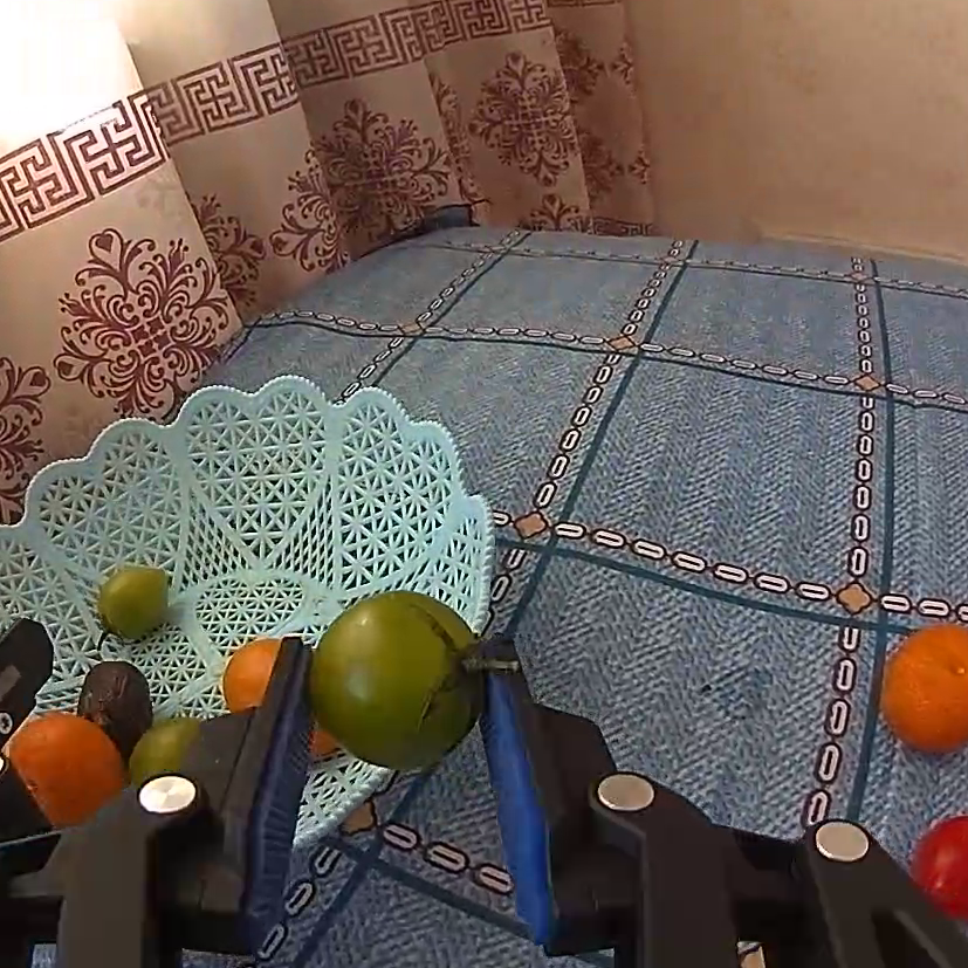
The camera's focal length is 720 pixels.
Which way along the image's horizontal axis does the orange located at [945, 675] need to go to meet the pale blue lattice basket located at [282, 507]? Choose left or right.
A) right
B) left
B) left

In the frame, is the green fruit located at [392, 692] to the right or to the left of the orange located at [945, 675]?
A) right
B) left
B) left

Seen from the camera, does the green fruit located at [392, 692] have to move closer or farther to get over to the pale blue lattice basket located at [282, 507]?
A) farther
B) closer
A) farther

